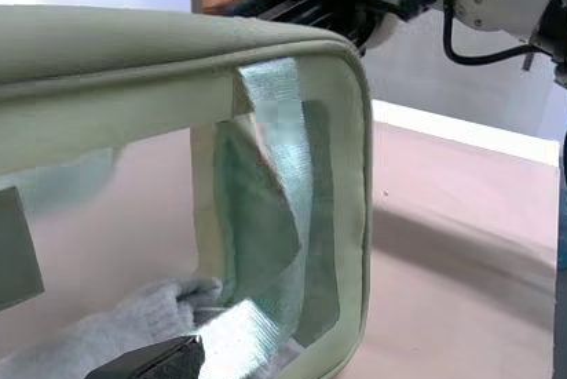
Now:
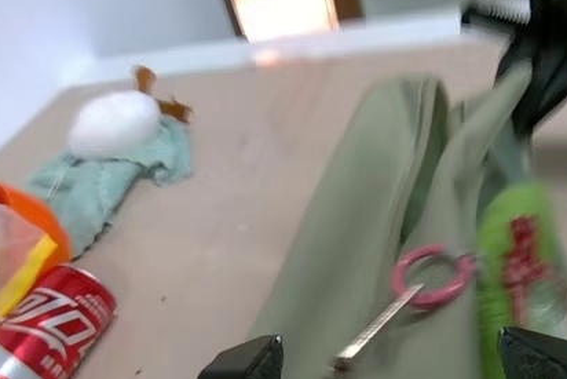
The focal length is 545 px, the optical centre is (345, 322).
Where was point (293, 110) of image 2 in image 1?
hidden
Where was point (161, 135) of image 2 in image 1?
hidden
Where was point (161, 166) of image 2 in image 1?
hidden
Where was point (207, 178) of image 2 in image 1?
hidden
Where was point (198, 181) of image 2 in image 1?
hidden
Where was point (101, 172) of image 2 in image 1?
out of view
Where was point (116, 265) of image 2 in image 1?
out of view
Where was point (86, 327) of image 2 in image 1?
out of view
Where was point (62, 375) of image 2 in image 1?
out of view
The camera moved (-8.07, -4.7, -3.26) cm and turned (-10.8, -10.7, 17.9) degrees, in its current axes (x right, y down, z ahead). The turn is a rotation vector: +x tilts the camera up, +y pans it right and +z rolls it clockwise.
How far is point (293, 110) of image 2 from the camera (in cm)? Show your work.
Same point in image 1: hidden, so can't triangulate
Depth ≈ 54.7 cm
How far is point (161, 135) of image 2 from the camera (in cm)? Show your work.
Same point in image 1: hidden, so can't triangulate
Depth ≈ 52.5 cm
